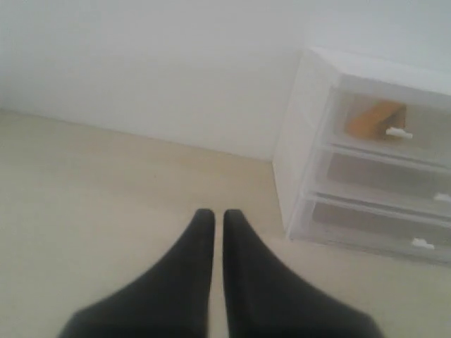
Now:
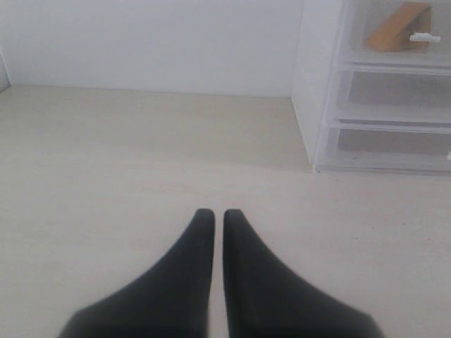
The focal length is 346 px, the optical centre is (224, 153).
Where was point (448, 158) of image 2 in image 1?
[412, 243]
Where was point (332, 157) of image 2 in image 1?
[305, 227]
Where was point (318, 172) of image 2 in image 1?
[292, 240]
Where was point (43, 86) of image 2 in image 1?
[32, 115]
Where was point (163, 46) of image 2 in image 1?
[159, 96]
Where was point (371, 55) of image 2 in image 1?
[350, 140]
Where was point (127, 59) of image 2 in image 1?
[121, 102]
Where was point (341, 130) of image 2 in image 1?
[316, 203]
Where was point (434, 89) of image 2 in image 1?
[403, 179]
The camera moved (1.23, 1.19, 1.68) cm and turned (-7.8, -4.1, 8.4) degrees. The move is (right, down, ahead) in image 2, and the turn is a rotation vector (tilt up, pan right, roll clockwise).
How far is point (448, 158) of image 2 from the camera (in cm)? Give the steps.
In image 1: (412, 243)
Lens distortion: small
Without the rotation = (412, 243) rotated by (7.8, 4.1, -8.4) degrees = (449, 167)
Disparity in y = 167 - 158 = 9 px, too small to triangulate
Estimated depth ≈ 44.8 cm
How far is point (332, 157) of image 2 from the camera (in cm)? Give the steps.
In image 1: (305, 227)
Lens distortion: small
Without the rotation = (305, 227) rotated by (7.8, 4.1, -8.4) degrees = (337, 166)
Disparity in y = 166 - 157 = 9 px, too small to triangulate
Estimated depth ≈ 45.2 cm
